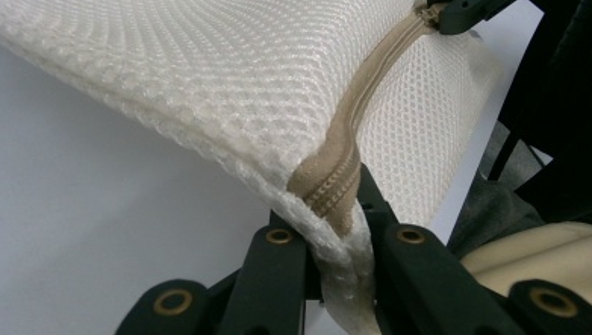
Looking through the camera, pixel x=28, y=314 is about 8.5 cm away.
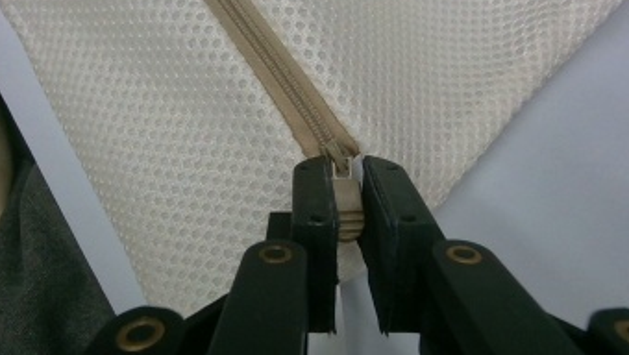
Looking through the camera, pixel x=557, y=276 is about 12.5 cm away.
